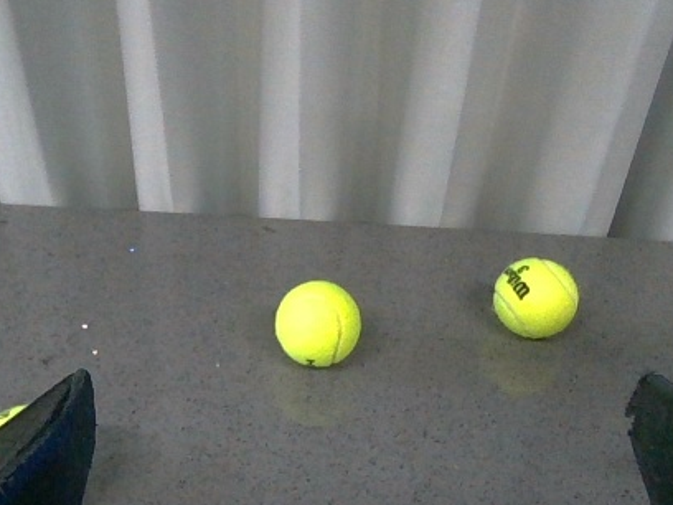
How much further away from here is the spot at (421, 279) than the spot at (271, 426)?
Estimated 18.8 cm.
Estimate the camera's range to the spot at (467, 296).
That's 63.9 cm.
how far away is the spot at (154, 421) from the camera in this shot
I'd say 46.3 cm.
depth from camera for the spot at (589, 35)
Close to 65.1 cm.
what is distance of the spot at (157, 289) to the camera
The depth is 60.4 cm.
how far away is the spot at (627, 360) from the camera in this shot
About 57.3 cm.
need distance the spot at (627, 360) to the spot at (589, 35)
Somewhere around 31.2 cm.
